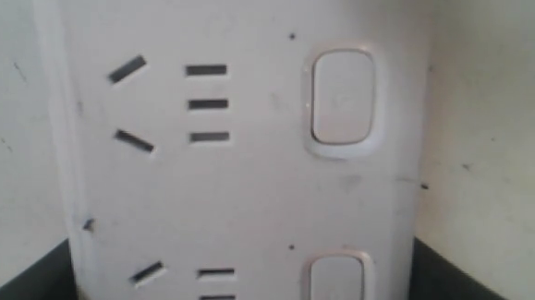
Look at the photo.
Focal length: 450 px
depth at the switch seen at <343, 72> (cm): 7.1
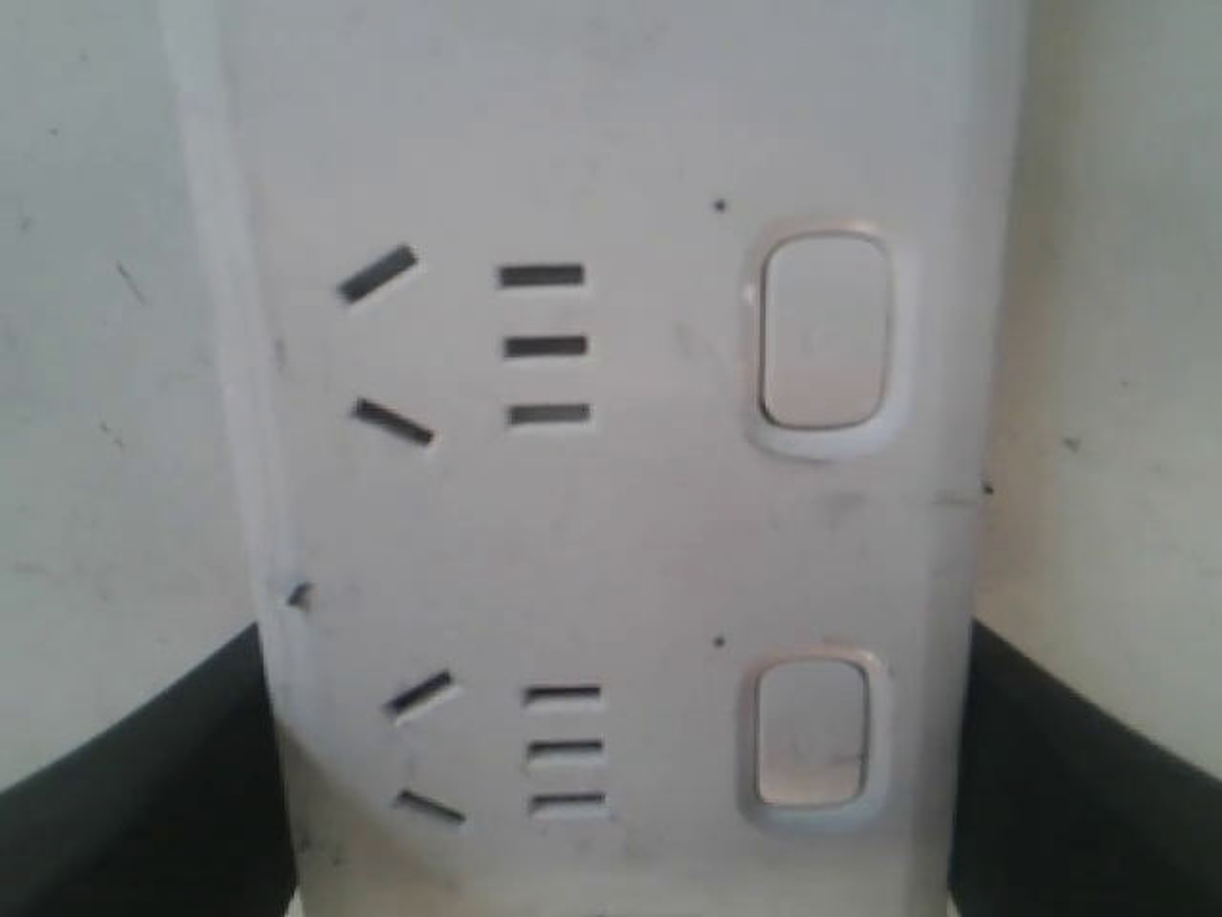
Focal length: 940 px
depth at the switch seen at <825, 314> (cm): 7.3
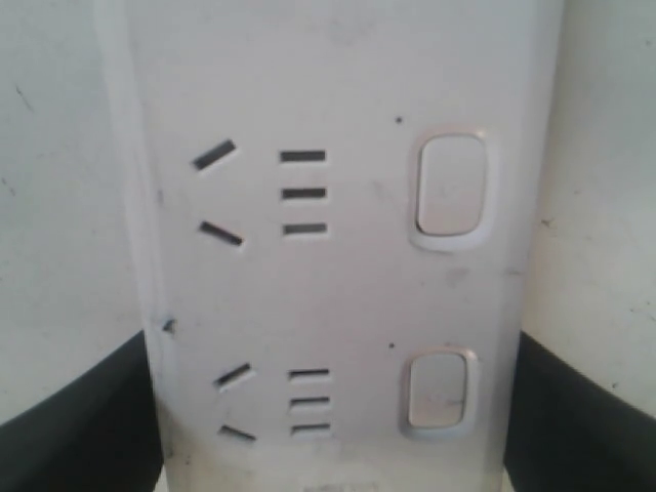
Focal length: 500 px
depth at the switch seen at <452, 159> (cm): 7.3
